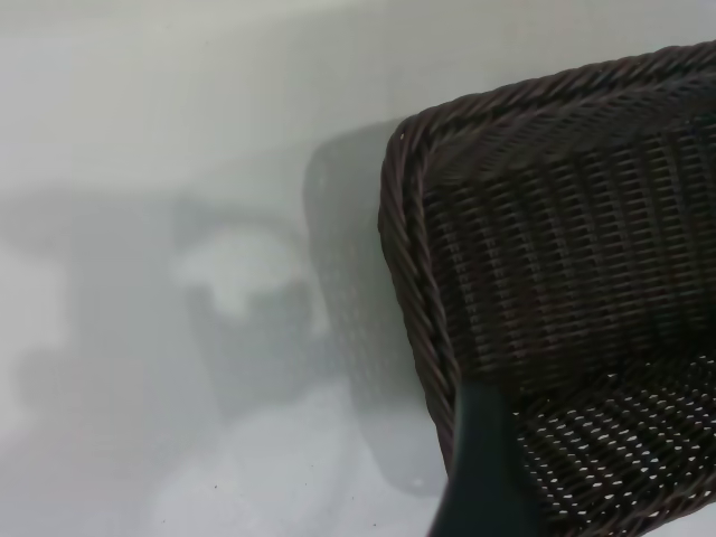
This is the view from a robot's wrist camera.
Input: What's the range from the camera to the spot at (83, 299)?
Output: Approximately 12.9 in.
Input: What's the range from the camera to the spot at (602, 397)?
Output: Approximately 14.8 in.
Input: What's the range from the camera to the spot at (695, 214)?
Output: Approximately 16.2 in.
